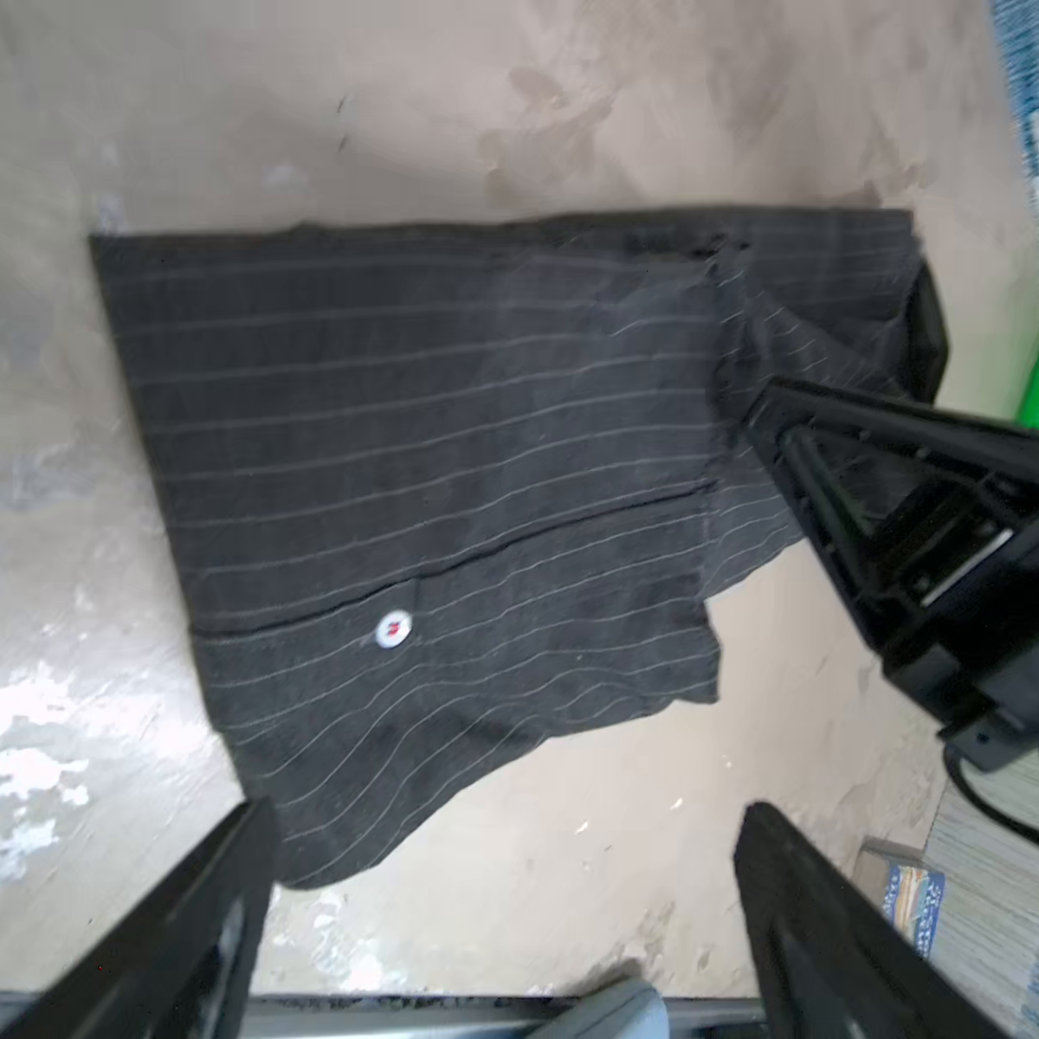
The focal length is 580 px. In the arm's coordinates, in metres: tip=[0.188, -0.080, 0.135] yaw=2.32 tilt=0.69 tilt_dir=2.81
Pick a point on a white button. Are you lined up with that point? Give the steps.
White button: at (396, 622)
Where the gripper would land if lowered straight down: (309, 648)
Error right in the image ≈ 0.027 m
Error up in the image ≈ 0.002 m
Image right, in the arm's axes = (cos(yaw), sin(yaw)) = (cos(2.32), sin(2.32)) = (-0.681, 0.732)
Image up, in the arm's axes = (-sin(yaw), cos(yaw)) = (-0.732, -0.681)
Move = error right · image right + error up · image up = 0.027 · (-0.681, 0.732) + 0.002 · (-0.732, -0.681) = (-0.020, 0.018) m
Goal = tip + move = (0.188, -0.080) + (-0.020, 0.018) = (0.168, -0.062) m
Distance to move = √((-0.020)² + 0.018²) = 0.027 m
Lined up (within 0.02 m)? 0.027 ≥ 0.02, so no
